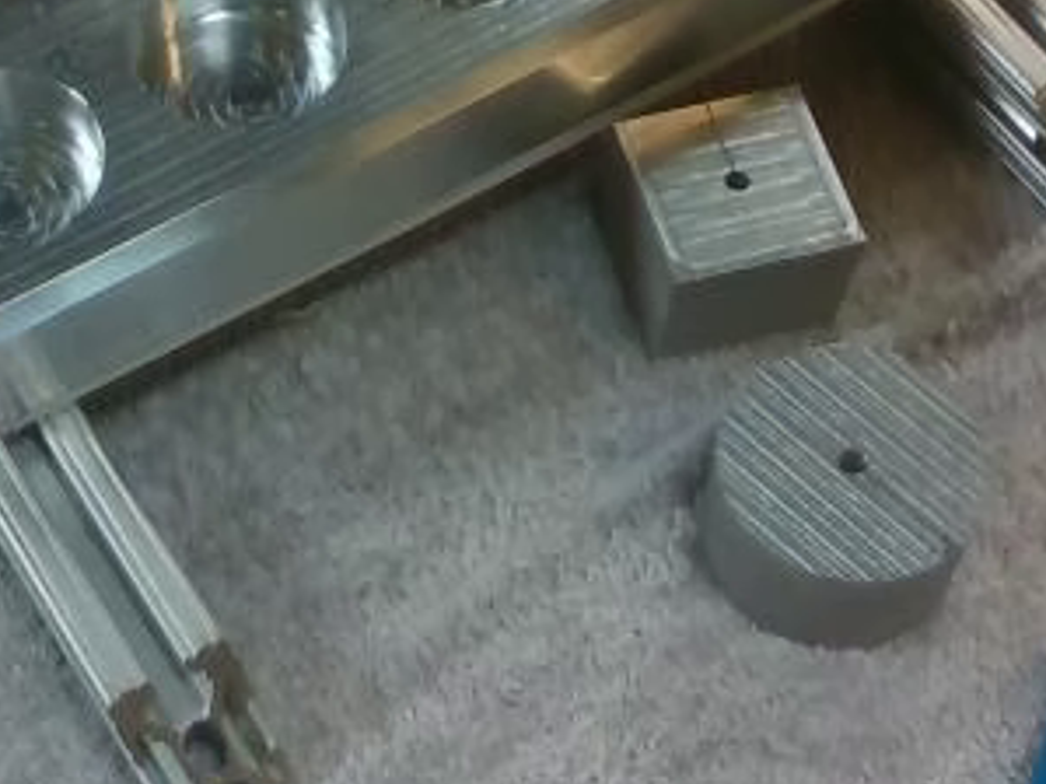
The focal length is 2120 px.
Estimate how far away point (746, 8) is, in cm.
42.6
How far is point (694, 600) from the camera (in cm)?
40.3
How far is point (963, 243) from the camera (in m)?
0.441
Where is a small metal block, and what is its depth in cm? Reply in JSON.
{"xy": [729, 211], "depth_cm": 41.2}
